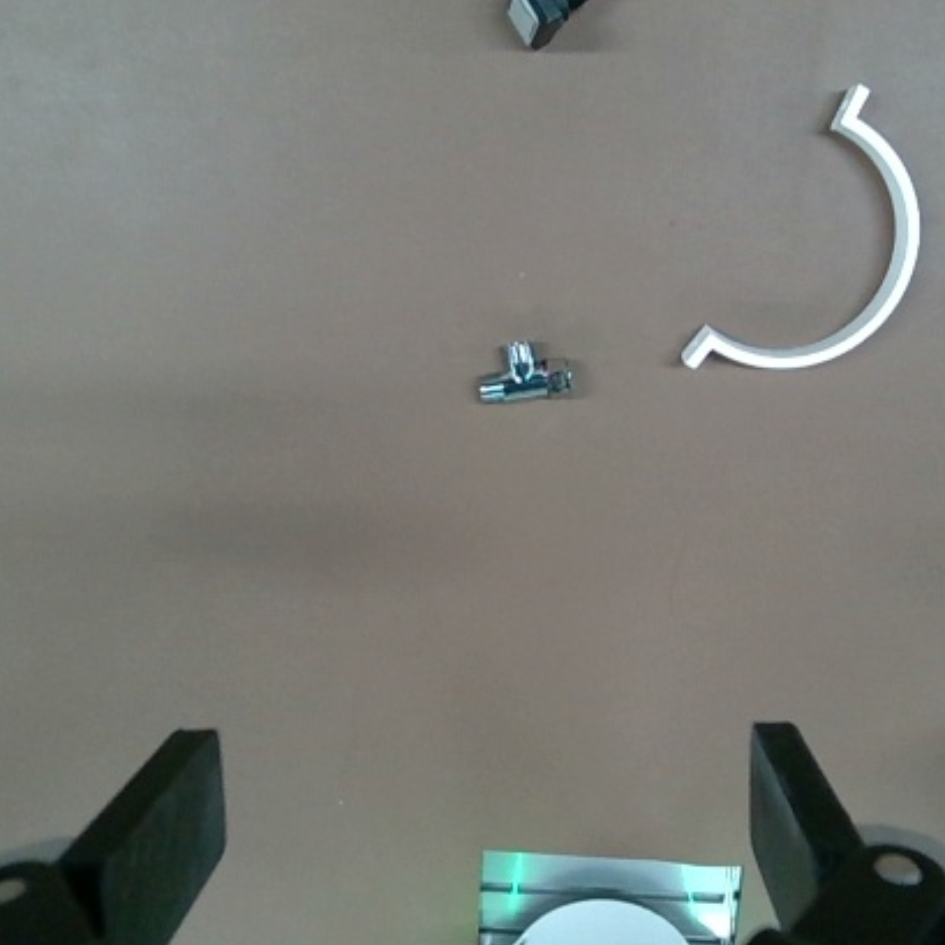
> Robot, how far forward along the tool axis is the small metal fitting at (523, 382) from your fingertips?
41.0 centimeters
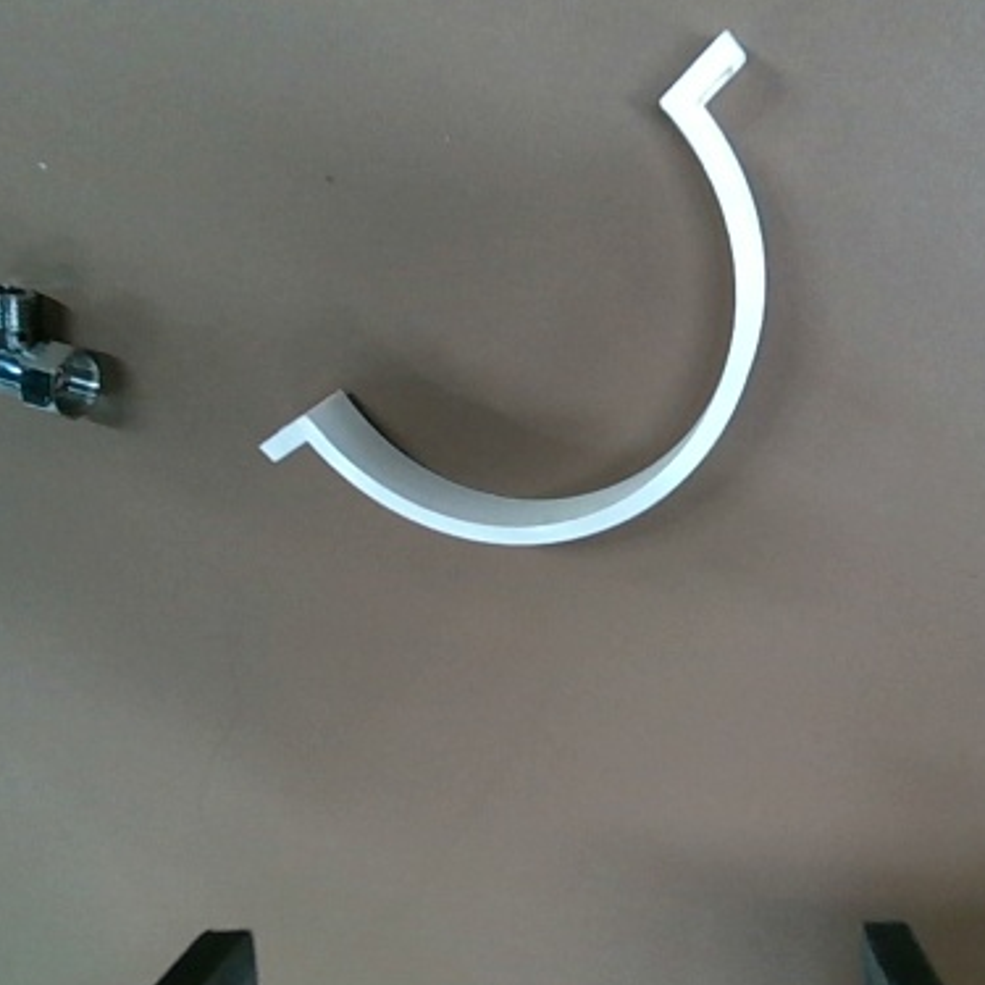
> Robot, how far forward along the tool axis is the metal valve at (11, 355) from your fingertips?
19.0 centimeters
